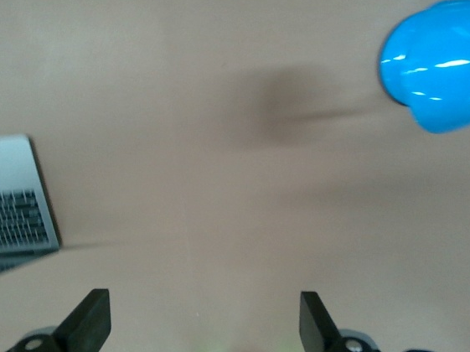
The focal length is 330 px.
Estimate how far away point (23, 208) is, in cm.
55.5
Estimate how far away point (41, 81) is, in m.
0.50
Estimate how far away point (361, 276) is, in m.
0.61
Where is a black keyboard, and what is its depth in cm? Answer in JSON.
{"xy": [4, 220], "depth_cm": 56.1}
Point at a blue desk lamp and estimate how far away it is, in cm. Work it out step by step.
Position in the image: (438, 54)
Edges: (437, 3), (437, 132)
Apparent size = 132 - 3 = 129 px
True size ≈ 11.3 cm
Depth = focal length * true size / apparent size = 330 * 11.3 / 129 = 28.9 cm
